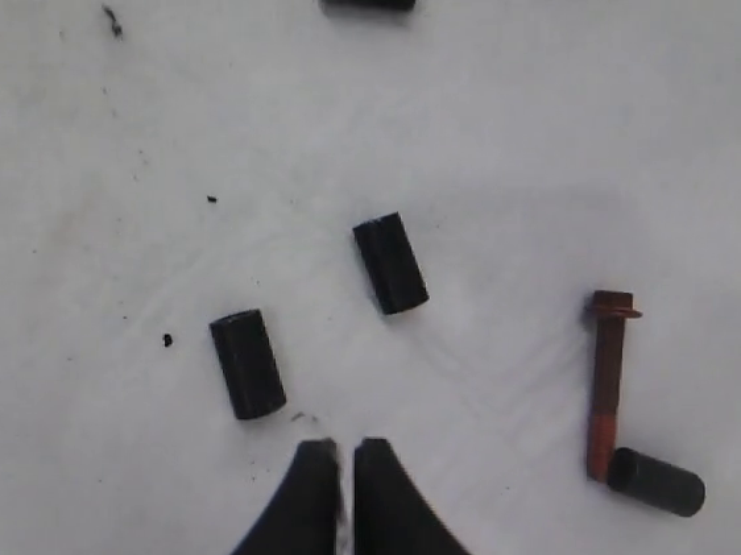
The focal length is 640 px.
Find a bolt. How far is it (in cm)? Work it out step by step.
Location: (611, 309)
Endpoints: (612, 454), (615, 292)
Size in the image = sqrt((615 - 612)^2 + (454 - 292)^2) = 162 px
Physical size: about 6.5 cm
Depth = focal length * physical size / size in the image = 640 * 6.5 / 162 = 25.7 cm
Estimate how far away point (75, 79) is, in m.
0.211
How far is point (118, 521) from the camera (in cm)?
21.6
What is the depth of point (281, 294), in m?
0.229
